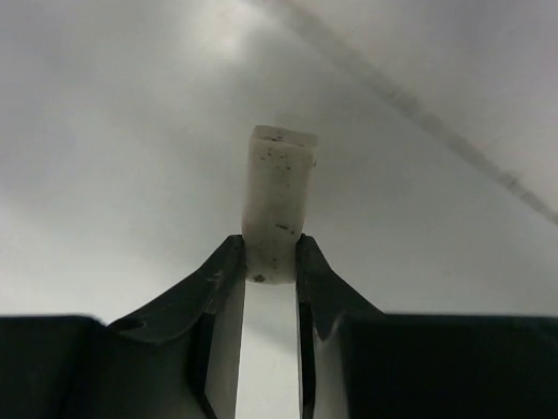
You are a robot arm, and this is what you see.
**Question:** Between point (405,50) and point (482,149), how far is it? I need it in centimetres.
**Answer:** My estimate is 4.4 cm.

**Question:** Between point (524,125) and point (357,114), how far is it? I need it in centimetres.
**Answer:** My estimate is 5.5 cm.

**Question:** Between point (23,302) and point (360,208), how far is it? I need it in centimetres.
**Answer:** My estimate is 16.3 cm.

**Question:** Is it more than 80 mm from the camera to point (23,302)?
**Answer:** yes

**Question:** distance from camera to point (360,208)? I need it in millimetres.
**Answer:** Estimated at 160 mm.

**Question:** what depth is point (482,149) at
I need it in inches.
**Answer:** That's 5.6 in.

